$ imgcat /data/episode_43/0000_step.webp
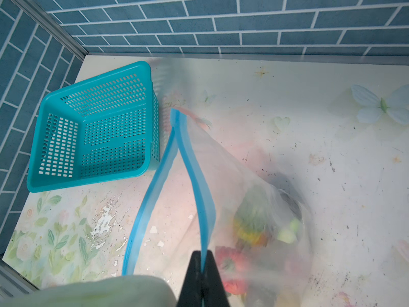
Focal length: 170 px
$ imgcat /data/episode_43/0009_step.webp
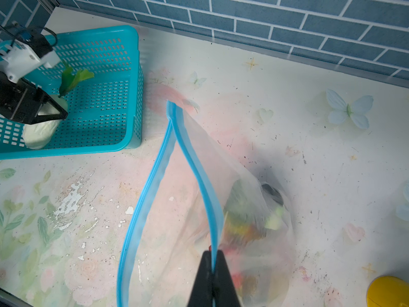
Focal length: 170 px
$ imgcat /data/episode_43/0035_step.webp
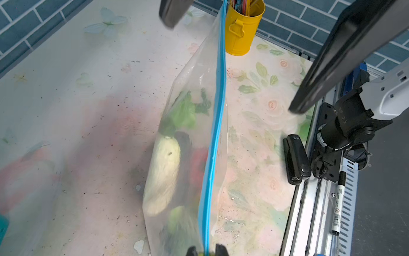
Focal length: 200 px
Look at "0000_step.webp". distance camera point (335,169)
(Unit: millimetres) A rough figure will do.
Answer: Estimated at 353 mm.
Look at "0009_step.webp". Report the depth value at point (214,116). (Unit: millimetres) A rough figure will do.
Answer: About 435 mm from the camera.
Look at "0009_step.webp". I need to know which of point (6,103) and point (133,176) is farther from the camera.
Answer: The farther one is point (133,176).
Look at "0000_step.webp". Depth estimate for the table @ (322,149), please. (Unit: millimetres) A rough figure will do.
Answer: The depth is 369 mm.
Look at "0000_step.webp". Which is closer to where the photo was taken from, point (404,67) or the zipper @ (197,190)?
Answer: Closer: the zipper @ (197,190)
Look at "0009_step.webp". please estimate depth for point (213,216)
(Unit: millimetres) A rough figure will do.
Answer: That's 88 mm.
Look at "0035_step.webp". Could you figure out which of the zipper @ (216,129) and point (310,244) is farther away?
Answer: The farther one is point (310,244).
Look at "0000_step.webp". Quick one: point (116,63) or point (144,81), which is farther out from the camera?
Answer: That would be point (116,63).
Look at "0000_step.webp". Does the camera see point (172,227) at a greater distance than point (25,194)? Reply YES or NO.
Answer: NO.
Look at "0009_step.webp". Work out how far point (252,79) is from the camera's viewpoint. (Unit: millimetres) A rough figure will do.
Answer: I'd estimate 447 mm.
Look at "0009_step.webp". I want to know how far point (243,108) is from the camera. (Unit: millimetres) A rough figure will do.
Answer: Maybe 431 mm.
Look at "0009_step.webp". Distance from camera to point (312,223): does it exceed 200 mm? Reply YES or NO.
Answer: YES.
